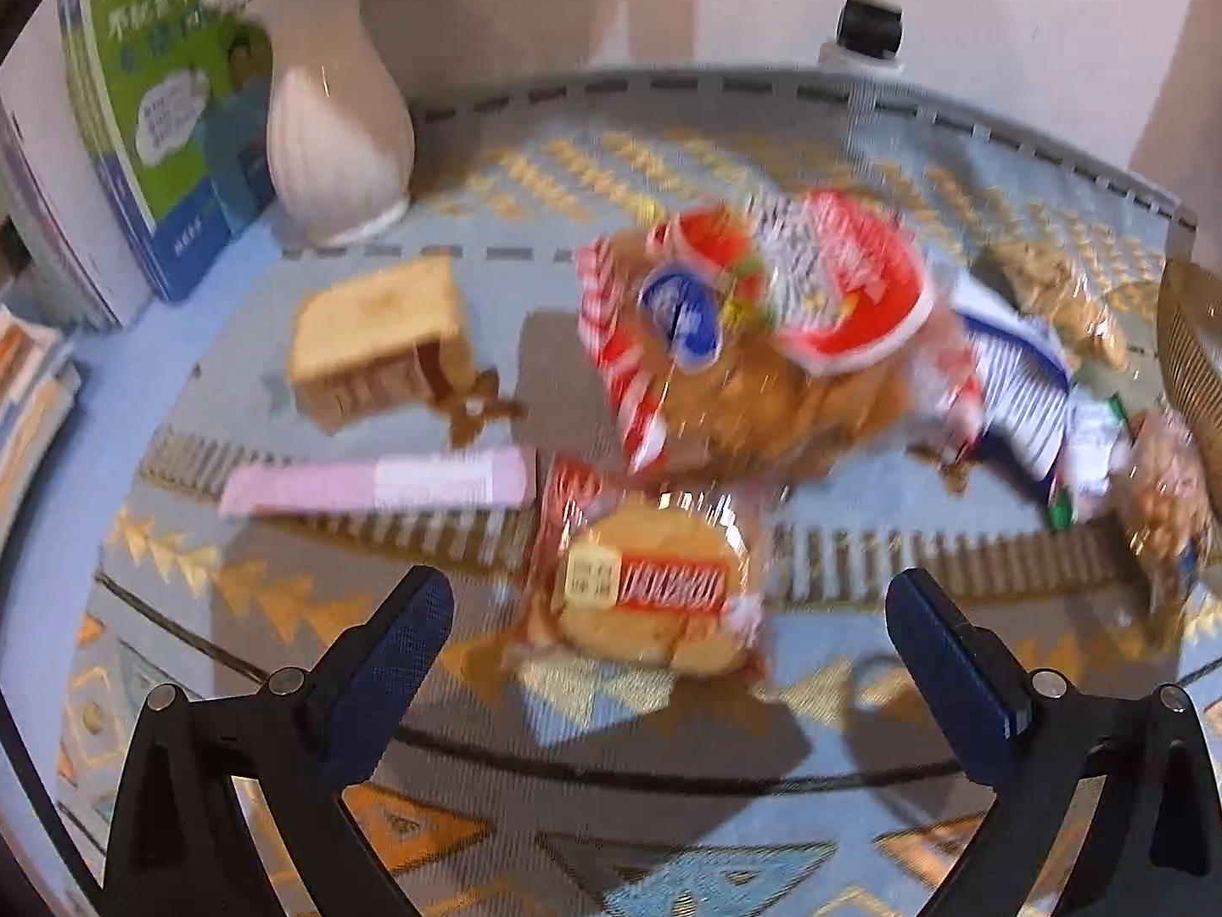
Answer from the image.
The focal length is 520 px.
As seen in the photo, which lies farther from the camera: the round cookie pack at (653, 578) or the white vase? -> The white vase
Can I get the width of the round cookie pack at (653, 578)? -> 64 millimeters
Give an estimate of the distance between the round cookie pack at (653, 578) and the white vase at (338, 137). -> 265 millimeters
